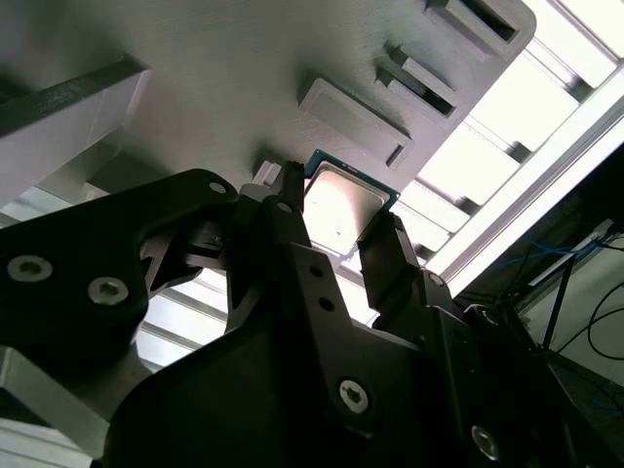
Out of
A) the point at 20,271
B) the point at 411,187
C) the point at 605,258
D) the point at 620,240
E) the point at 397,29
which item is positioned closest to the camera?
the point at 20,271

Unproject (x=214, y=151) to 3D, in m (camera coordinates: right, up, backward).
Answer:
(-0.051, 0.042, -0.204)

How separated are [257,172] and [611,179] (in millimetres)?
1132

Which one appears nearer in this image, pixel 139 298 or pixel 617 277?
pixel 139 298

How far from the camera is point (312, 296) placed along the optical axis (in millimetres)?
80

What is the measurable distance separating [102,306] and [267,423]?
33 millimetres

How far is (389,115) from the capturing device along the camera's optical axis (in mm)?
192

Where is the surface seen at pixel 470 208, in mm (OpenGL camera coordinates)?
(96, 14, -232)

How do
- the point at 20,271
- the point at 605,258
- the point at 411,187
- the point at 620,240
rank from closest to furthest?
the point at 20,271
the point at 411,187
the point at 620,240
the point at 605,258

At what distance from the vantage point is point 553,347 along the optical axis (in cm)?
133.2

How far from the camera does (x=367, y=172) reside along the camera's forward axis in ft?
0.688

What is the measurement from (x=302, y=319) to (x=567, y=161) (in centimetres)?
20.9

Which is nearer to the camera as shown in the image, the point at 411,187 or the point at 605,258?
the point at 411,187

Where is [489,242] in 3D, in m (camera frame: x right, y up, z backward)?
(0.113, -0.007, -0.243)

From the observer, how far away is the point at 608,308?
4.026 feet

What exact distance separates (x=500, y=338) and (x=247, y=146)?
15.0cm

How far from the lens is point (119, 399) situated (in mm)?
61

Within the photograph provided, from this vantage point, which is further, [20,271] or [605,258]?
[605,258]

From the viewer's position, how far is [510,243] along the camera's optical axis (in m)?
0.242

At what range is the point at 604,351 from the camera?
1348 millimetres

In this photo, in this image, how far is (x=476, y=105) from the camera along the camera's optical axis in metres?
0.197

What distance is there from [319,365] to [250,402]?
0.013 meters

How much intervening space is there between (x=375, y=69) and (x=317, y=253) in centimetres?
12.3
